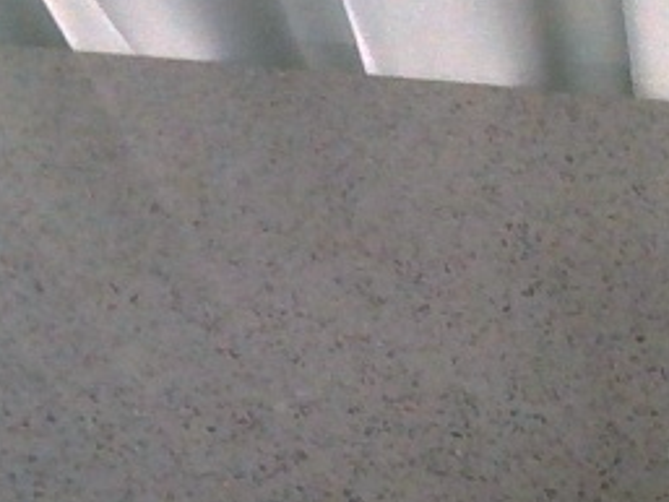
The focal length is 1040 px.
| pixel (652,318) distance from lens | 338 mm |
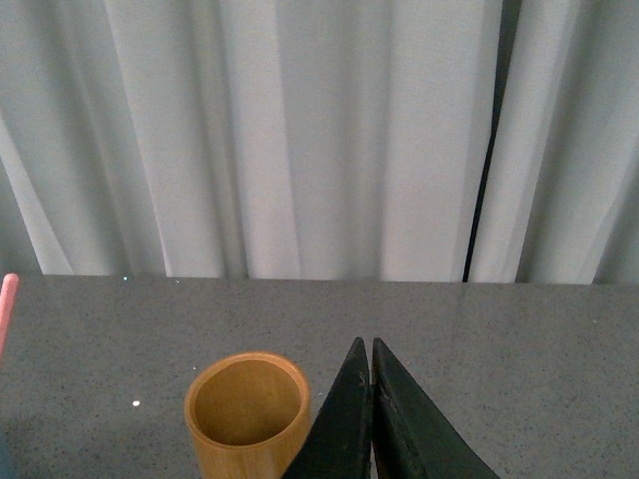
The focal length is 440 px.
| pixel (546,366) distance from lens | 476 mm |
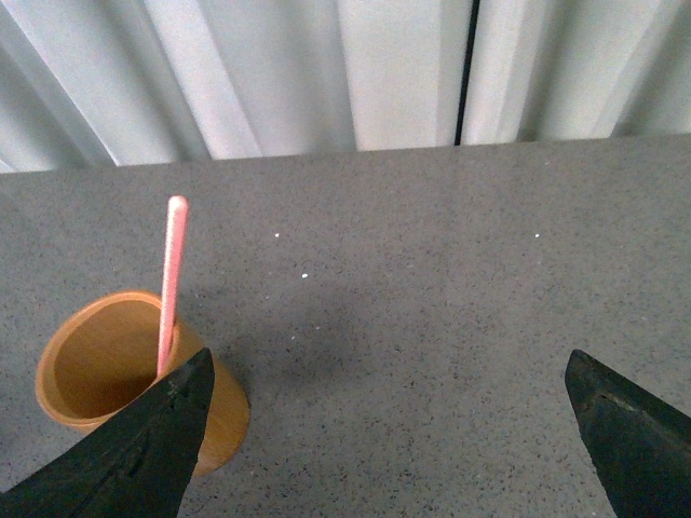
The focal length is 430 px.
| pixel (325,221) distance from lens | 464 mm |
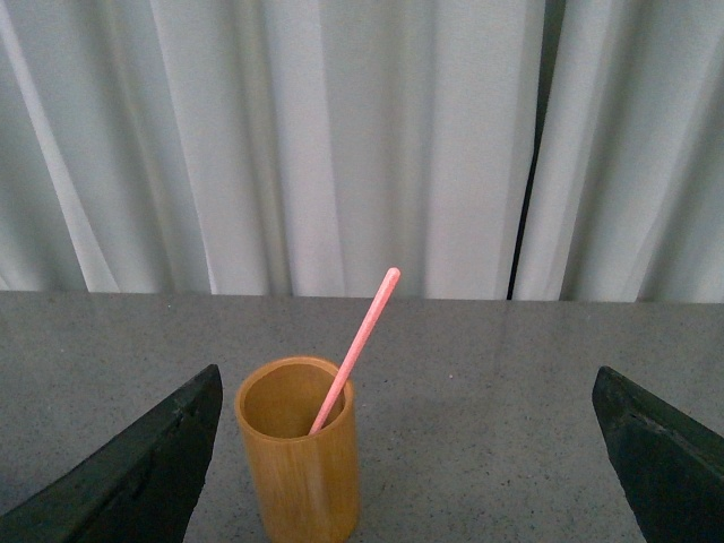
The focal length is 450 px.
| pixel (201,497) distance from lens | 386 mm |
